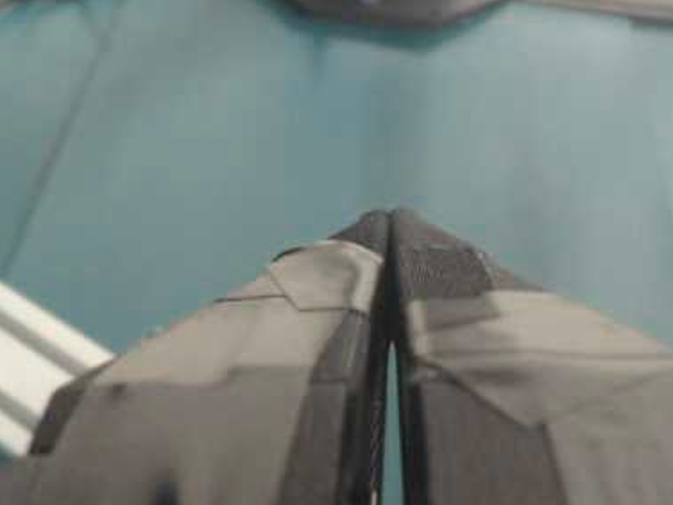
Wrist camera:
(1) How far is the spot at pixel (272, 67) from me, looking through this camera, in cm? Roughly is fine. Reply in plain English.
Solution: The depth is 66 cm.
(2) Tell me the distance between the camera and the spot at pixel (76, 239). Measure in cm. Roughly is fine. Reply in plain English.
Solution: Roughly 55 cm.
(3) Is the spot at pixel (151, 144) in excess of 130 cm from the lens?
Solution: No.
(4) What's the depth to the spot at pixel (475, 201), in cm? Roughly is fine. Reply in plain English.
Solution: 61 cm or so.
